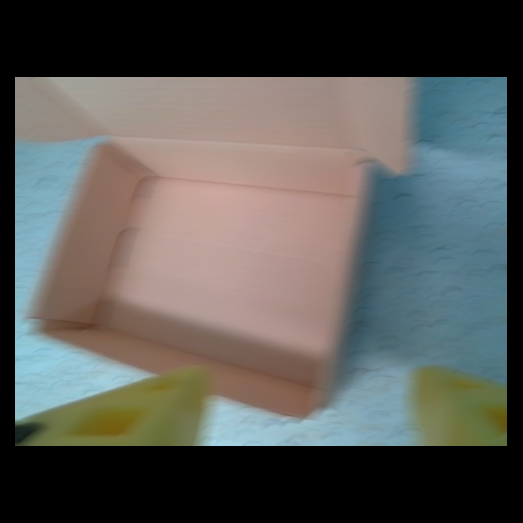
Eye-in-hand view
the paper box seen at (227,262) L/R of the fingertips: left
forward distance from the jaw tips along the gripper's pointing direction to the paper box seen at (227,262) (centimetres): 11.2
